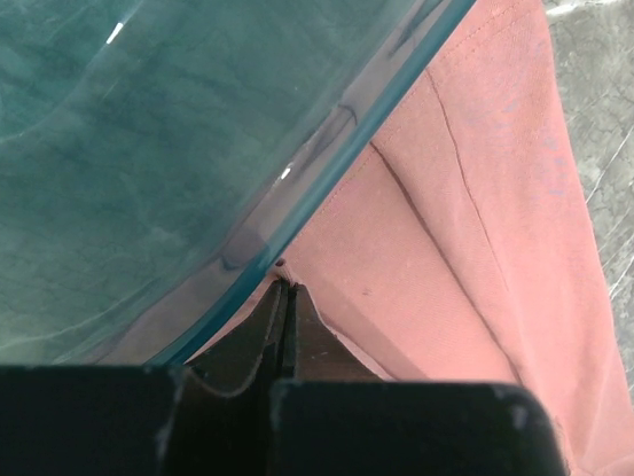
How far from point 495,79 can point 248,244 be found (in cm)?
12.8

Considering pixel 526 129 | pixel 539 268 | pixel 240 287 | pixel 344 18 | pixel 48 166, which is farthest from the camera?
pixel 539 268

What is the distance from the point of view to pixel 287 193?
17.3cm

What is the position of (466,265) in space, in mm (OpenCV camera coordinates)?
(77, 14, 233)

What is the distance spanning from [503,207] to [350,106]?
0.349 ft

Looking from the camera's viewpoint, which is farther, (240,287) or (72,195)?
(240,287)

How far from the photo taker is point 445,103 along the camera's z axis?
187 millimetres

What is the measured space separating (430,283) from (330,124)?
0.340 ft

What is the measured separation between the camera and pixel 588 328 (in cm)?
31.9

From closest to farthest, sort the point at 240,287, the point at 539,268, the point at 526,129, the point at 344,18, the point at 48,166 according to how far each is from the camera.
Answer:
the point at 48,166 < the point at 344,18 < the point at 240,287 < the point at 526,129 < the point at 539,268

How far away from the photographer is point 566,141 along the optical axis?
232 millimetres

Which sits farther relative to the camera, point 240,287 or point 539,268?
point 539,268

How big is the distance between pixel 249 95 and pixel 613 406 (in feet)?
1.404

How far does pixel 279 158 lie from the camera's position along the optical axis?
166 mm

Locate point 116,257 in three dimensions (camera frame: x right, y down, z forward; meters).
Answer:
(-0.069, 0.007, 0.152)

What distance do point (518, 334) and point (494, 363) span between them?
1.02 inches

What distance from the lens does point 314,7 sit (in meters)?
0.151

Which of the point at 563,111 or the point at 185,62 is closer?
the point at 185,62

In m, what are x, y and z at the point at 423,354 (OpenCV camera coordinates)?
(0.059, 0.065, 0.250)

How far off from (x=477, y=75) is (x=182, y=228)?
0.447ft

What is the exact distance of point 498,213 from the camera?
0.229m

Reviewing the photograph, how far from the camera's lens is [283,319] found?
112mm

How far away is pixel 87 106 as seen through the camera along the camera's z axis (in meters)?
0.131
